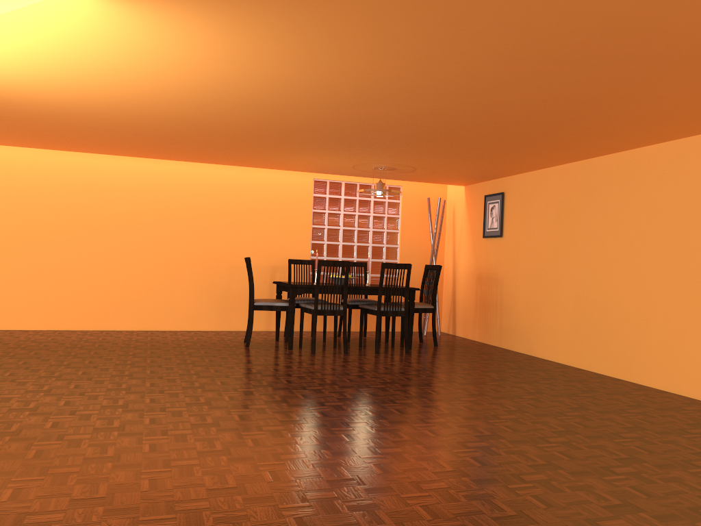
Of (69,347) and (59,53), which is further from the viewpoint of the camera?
(69,347)

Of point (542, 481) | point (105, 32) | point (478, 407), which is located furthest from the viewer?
point (478, 407)

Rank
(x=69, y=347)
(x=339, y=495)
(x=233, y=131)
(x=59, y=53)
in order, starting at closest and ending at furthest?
(x=339, y=495)
(x=59, y=53)
(x=233, y=131)
(x=69, y=347)

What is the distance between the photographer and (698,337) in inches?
154

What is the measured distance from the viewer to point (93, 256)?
241 inches

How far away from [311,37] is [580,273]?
3385mm

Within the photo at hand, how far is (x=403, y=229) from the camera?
7161 millimetres

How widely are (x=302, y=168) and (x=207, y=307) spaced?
5.90 feet

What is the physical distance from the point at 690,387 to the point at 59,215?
5641mm

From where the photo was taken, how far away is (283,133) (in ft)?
14.7

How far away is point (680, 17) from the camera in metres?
2.18

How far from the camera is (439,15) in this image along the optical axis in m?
2.25

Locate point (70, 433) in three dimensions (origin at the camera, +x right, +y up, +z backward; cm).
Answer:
(-121, -74, -262)

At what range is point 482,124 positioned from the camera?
3939 mm

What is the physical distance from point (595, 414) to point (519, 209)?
2.87m

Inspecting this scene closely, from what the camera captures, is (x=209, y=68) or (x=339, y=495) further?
(x=209, y=68)

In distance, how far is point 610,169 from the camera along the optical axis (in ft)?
15.5

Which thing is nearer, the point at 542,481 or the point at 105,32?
the point at 542,481

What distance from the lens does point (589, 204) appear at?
194 inches

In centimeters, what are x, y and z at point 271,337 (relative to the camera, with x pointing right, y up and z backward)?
(-79, -75, -610)

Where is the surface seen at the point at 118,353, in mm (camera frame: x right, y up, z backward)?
(-1820, -710, -4755)

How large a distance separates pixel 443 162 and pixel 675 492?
3670 mm

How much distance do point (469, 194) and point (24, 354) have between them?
4.64 meters
